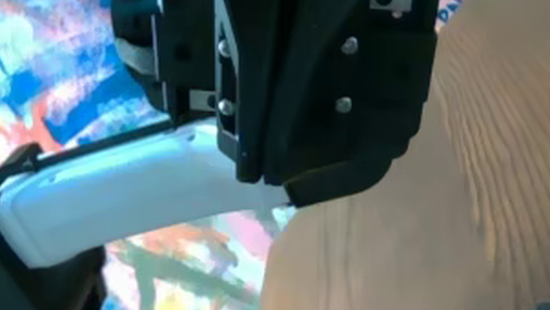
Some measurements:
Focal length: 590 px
- Guess how far point x=39, y=290 is from the lens. (Unit: centimetres) Round it. Format: JSON
- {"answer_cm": 38}
- Guess how far point x=121, y=196 is from the lens. (Unit: centimetres) Round it. Format: JSON
- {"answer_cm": 35}
- Guess how far point x=326, y=141 is from the lens. (Unit: centimetres) Round it. Format: JSON
- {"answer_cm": 20}
- Guess how far point x=59, y=28 is from the lens. (Unit: centimetres) Round it. Format: JSON
- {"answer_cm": 123}
- Guess how far point x=135, y=13 is from the lens. (Unit: centimetres) Round it. Format: JSON
- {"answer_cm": 30}
